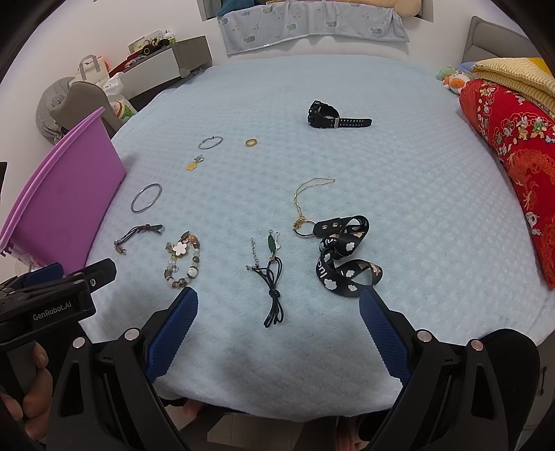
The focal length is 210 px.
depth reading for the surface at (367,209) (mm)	260
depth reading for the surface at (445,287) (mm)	189
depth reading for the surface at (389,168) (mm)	298
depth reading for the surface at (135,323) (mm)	209
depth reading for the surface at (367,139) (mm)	346
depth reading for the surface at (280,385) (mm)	166
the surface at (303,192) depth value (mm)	288
